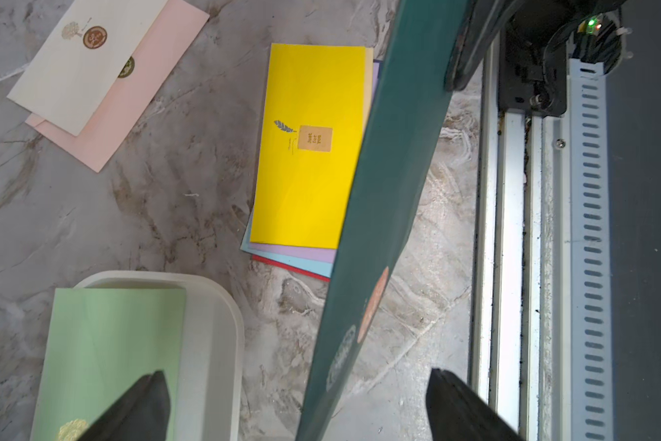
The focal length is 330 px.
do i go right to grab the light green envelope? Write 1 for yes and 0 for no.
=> 0
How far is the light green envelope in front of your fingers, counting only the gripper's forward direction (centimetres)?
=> 14.5 cm
